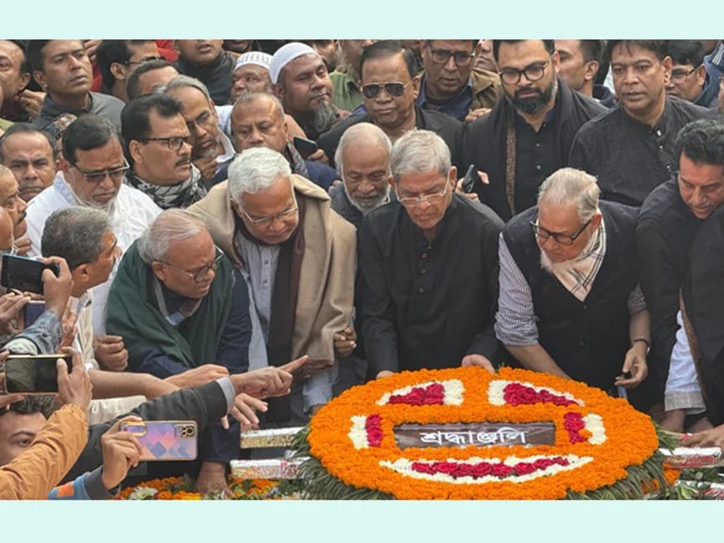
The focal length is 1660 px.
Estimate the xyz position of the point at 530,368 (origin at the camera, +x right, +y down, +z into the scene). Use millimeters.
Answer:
(896, 513, 8792)

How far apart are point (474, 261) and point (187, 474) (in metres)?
1.87

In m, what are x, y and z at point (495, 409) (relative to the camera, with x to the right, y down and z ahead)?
(0.68, 0.70, 8.45)

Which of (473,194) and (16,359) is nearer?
(16,359)

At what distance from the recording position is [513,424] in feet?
27.6

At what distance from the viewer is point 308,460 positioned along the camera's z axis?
320 inches

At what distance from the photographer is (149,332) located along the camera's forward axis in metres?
8.54

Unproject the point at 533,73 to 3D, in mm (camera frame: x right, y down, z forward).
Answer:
(952, -1102, 9214)

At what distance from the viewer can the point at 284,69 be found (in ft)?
33.0

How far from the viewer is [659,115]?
915cm

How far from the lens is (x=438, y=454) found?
8209 mm

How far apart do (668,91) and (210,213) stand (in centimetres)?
283

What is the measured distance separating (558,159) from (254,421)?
2327mm

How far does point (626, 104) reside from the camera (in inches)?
360

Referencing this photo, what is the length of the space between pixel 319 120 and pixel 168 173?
4.09 ft

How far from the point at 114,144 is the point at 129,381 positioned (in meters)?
1.31

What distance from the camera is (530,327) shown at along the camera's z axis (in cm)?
875

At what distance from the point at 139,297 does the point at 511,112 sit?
2.39 m

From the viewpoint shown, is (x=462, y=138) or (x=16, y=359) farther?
(x=462, y=138)

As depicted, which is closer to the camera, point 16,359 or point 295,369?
point 16,359

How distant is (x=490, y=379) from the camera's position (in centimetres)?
869
